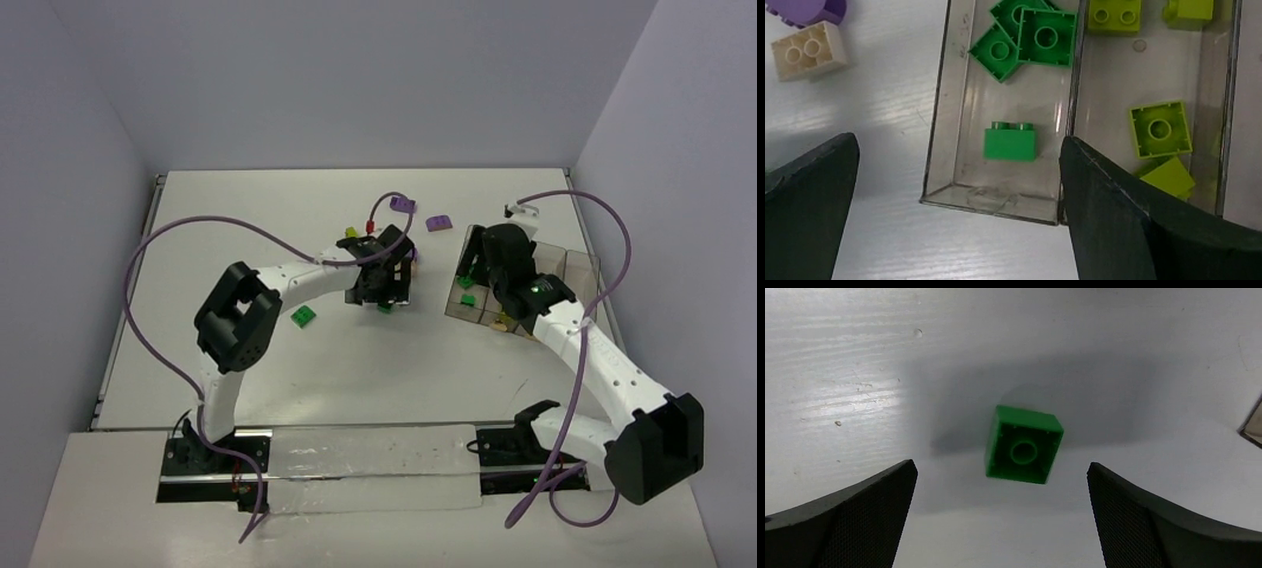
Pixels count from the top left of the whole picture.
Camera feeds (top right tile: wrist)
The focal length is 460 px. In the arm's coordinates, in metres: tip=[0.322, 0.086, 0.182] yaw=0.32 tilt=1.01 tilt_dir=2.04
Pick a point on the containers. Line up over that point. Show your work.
Containers: pixel (947, 104)
Going straight down, the gripper lands at: (1018, 144)
Offset right in the picture ≈ -0.044 m
Offset up in the picture ≈ 0.025 m
Picture right, in the arm's axes = (cos(yaw), sin(yaw)) = (cos(0.32), sin(0.32)) = (0.949, 0.315)
Picture up, in the arm's axes = (-sin(yaw), cos(yaw)) = (-0.315, 0.949)
Move = offset right · picture right + offset up · picture up = -0.044 · (0.949, 0.315) + 0.025 · (-0.315, 0.949) = (-0.050, 0.010) m
Target = tip + move = (0.322, 0.086) + (-0.050, 0.010) = (0.272, 0.096) m
Length of the move = √((-0.050)² + 0.010²) = 0.051 m
Already lined up (within 0.02 m)? 0.051 ≥ 0.02, so no
